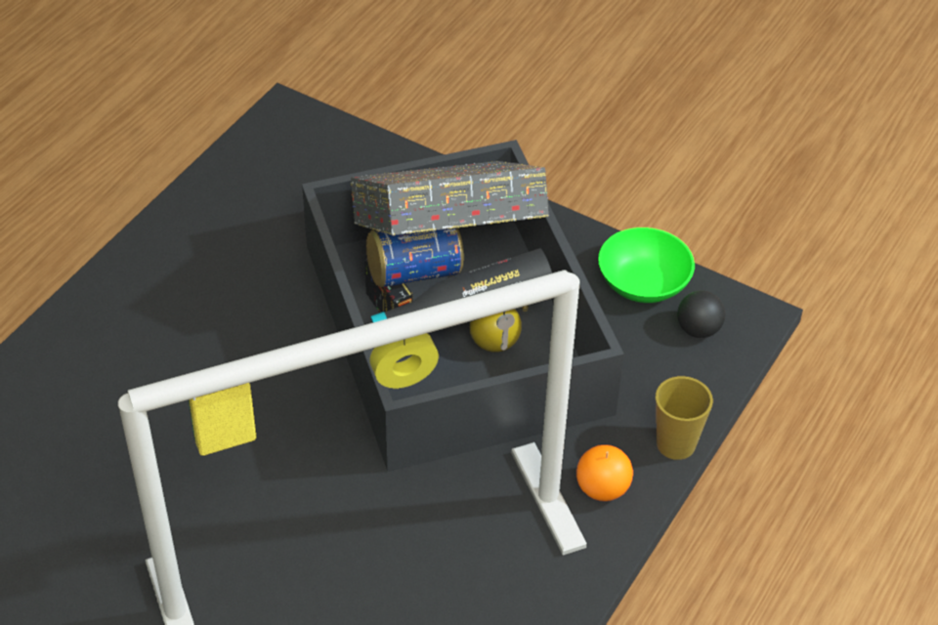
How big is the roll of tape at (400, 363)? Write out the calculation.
Real size ~ 7.0 cm
Endpoints: (373, 371), (437, 353)
Size in the image = sqrt((437 - 373)**2 + (371 - 353)**2) = 66 px
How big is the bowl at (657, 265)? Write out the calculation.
Real size ~ 12.6 cm
Endpoints: (600, 265), (694, 265)
Size in the image = 694 - 600 = 94 px
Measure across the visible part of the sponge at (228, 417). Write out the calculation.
Real size ~ 6.3 cm
Endpoints: (192, 428), (252, 411)
Size in the image = sqrt((252 - 192)**2 + (428 - 411)**2) = 62 px
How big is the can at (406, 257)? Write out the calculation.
Real size ~ 12.1 cm
Endpoints: (368, 258), (462, 256)
Size in the image = sqrt((462 - 368)**2 + (258 - 256)**2) = 94 px
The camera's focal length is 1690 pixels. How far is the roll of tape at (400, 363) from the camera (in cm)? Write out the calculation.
Depth = focal length * real size / size in the image = 1690 * 7.0 / 66 = 179.2 cm
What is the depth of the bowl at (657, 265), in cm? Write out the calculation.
Depth = focal length * real size / size in the image = 1690 * 12.6 / 94 = 226.5 cm
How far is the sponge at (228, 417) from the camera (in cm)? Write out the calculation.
Depth = focal length * real size / size in the image = 1690 * 6.3 / 62 = 171.7 cm
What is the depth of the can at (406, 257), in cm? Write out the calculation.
Depth = focal length * real size / size in the image = 1690 * 12.1 / 94 = 217.5 cm
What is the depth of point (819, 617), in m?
2.961
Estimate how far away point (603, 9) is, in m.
4.088
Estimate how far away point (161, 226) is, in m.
2.339
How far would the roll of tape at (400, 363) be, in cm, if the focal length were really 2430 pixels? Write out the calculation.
Depth = focal length * real size / size in the image = 2430 * 7.0 / 66 = 257.7 cm
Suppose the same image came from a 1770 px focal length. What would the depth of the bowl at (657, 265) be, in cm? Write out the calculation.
Depth = focal length * real size / size in the image = 1770 * 12.6 / 94 = 237.3 cm
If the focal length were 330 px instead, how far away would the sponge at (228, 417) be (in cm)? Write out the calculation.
Depth = focal length * real size / size in the image = 330 * 6.3 / 62 = 33.5 cm
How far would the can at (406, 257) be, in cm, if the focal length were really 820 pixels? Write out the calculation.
Depth = focal length * real size / size in the image = 820 * 12.1 / 94 = 105.6 cm
